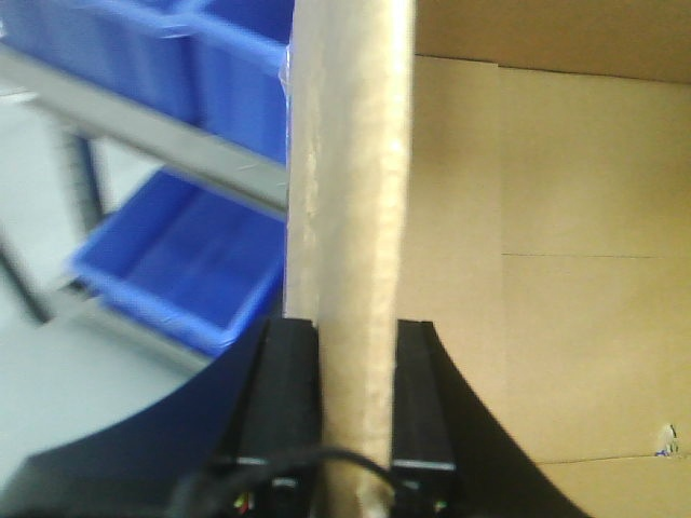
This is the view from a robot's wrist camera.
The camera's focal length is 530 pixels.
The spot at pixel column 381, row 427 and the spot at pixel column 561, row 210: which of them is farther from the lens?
spot at pixel column 561, row 210
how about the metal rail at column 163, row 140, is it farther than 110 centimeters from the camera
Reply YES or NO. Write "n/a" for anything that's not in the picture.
NO
